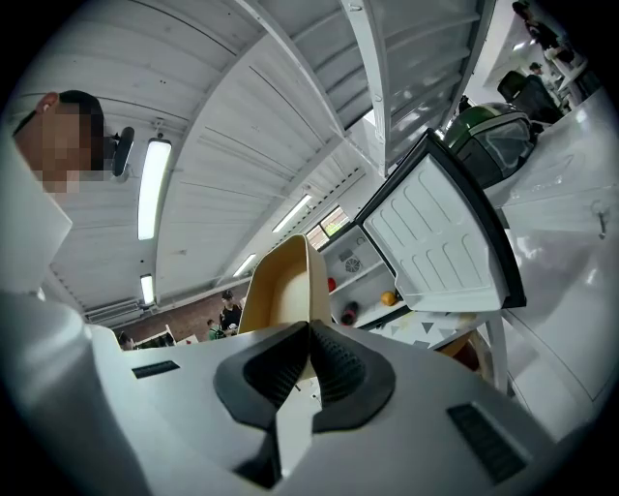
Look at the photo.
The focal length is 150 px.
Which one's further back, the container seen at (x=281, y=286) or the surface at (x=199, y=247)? the surface at (x=199, y=247)
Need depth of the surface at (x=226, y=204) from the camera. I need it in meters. The camera is 2.148 meters from the surface at (x=226, y=204).
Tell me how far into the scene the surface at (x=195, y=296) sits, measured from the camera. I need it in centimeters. The surface at (x=195, y=296) sits about 350.1 centimeters away.
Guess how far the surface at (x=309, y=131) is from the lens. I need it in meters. Looks like 1.818 meters.
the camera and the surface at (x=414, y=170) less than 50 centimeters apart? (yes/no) yes
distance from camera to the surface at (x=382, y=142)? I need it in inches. Estimated at 18.5 inches.
